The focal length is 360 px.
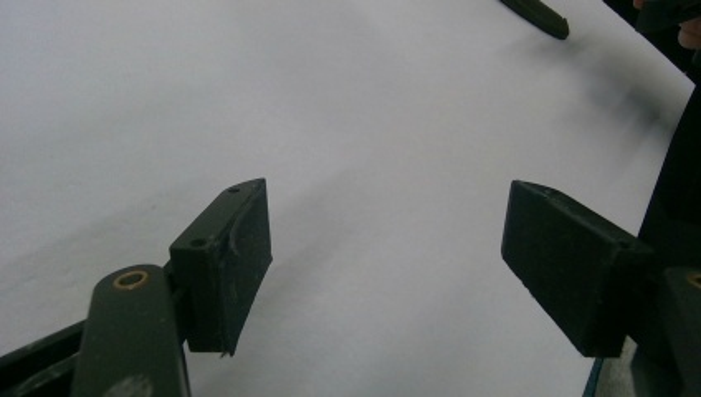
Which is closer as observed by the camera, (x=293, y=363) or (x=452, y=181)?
(x=293, y=363)

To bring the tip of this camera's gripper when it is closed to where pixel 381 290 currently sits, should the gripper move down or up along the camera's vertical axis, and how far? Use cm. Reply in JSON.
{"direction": "down", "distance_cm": 3.8}

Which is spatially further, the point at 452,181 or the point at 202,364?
the point at 452,181

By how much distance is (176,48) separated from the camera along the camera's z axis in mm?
176

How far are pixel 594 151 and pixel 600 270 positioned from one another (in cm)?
26.0

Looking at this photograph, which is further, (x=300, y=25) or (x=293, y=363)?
(x=300, y=25)

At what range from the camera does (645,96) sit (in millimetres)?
369

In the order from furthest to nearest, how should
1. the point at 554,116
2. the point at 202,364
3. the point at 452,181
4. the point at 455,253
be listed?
the point at 554,116
the point at 452,181
the point at 455,253
the point at 202,364

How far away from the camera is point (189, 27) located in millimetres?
185

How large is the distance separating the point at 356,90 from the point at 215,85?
0.078 m

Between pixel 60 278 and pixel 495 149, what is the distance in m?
0.231

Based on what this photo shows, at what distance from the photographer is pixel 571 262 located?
80 mm

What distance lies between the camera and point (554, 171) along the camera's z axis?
24.9cm

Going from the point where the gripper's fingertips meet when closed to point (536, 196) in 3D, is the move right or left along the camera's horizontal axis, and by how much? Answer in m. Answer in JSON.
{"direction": "right", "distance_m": 0.037}

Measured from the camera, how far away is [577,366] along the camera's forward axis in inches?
7.05

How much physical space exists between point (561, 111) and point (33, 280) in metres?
0.340

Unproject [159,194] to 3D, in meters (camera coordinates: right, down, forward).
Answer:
(-0.075, -0.002, 0.140)

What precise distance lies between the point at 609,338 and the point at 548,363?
0.389 feet

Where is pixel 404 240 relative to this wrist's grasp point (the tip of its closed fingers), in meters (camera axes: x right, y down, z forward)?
(0.016, 0.018, 0.062)

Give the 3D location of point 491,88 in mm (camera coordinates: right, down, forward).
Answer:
(106, -83, 268)

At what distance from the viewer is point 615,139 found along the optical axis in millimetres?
304

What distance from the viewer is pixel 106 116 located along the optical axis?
5.76 inches

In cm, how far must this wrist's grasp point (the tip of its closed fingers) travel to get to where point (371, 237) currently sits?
5.8

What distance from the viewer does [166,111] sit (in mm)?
157

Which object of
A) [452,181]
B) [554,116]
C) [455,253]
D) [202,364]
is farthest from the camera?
[554,116]

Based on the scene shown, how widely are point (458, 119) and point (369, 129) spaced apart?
71 mm

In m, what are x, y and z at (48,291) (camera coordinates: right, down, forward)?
(-0.095, 0.029, 0.113)
